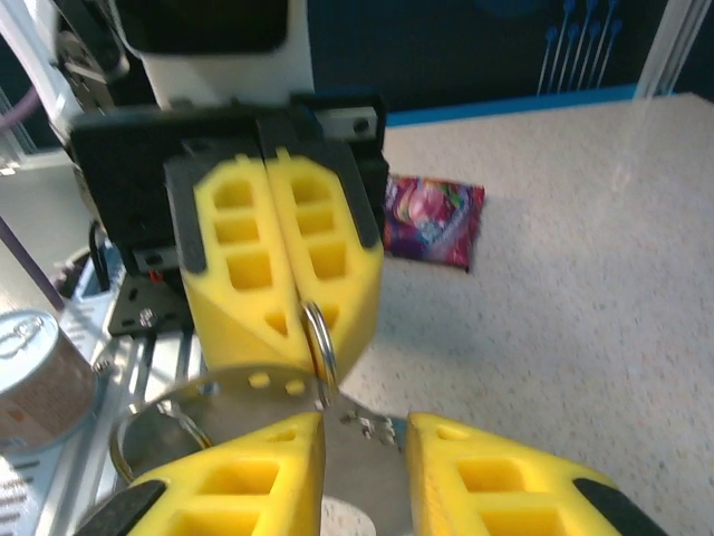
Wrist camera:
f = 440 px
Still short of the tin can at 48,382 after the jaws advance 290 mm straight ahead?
no
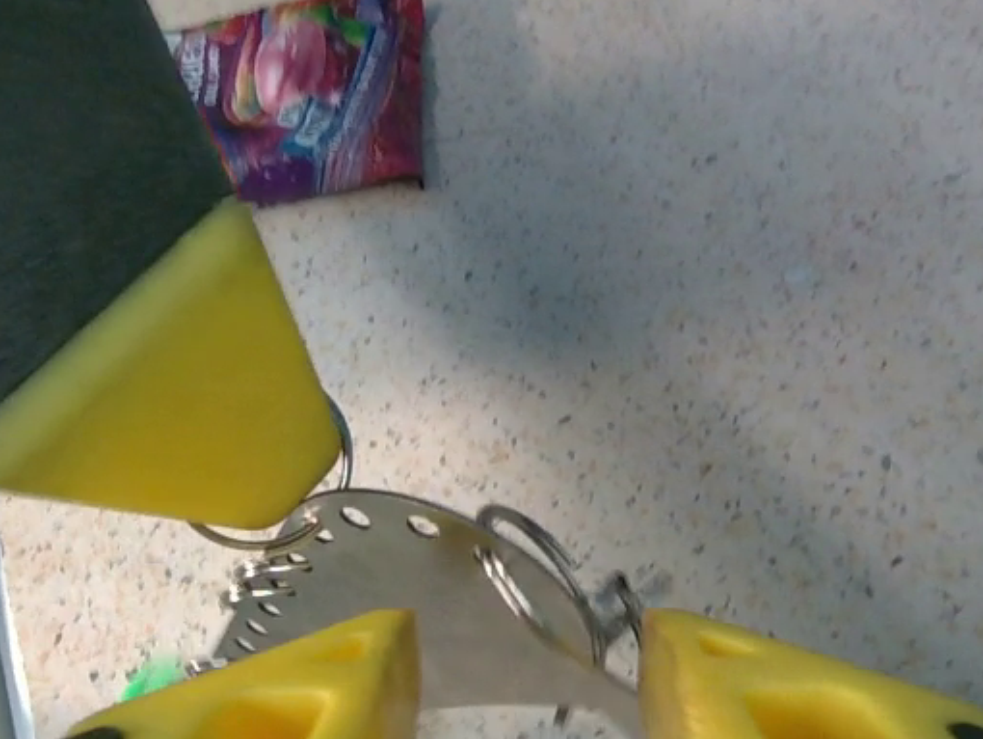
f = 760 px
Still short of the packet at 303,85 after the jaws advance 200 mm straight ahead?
yes
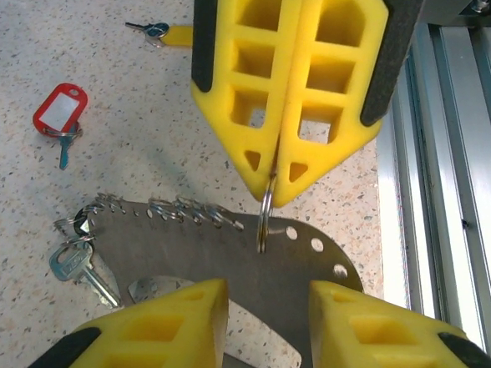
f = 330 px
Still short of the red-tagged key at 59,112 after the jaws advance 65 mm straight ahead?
yes
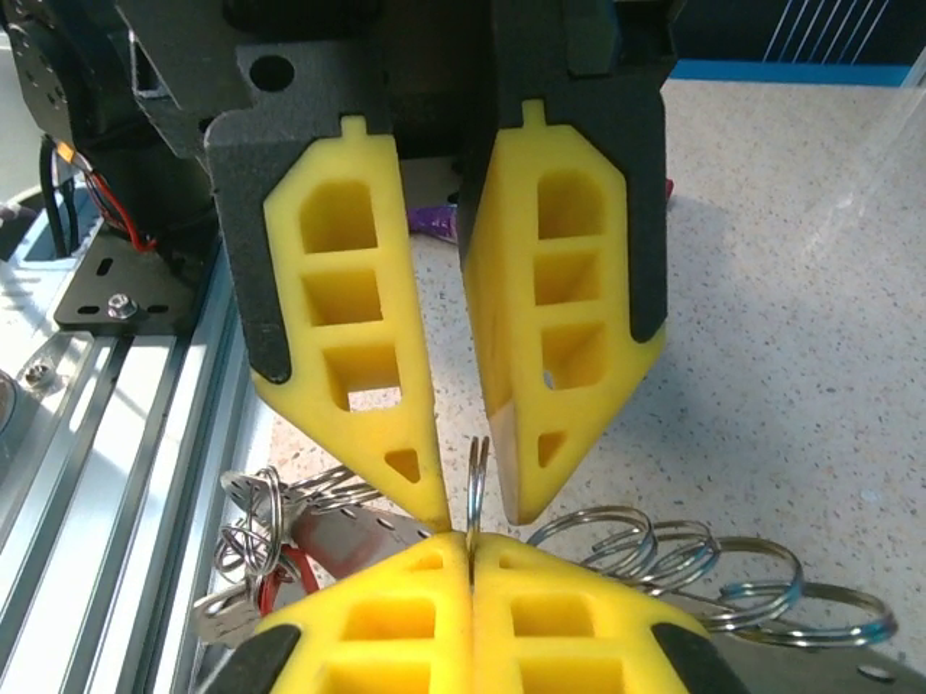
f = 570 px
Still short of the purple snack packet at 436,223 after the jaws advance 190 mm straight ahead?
yes
